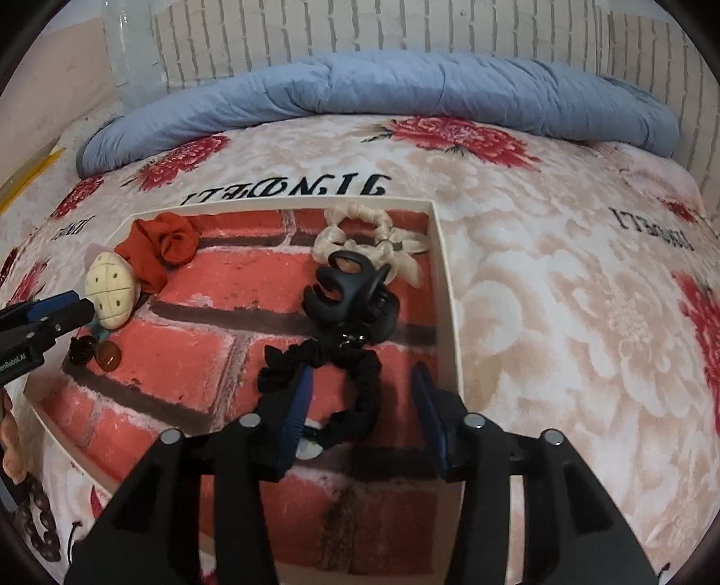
- Is the spot at pixel (471,318) nearer than 20 centimeters to the camera or not?
- Yes.
- How much distance lies between the spot at pixel (471,318) and the spot at pixel (429,101), point to point, in centimetres?
- 51.6 centimeters.
- I'd like to know which is nearer the camera: the spot at pixel (226,221) or the spot at pixel (423,290).
- The spot at pixel (423,290).
- Say the depth of the spot at pixel (529,138). Give it in centimetres.
- 43.5 centimeters.
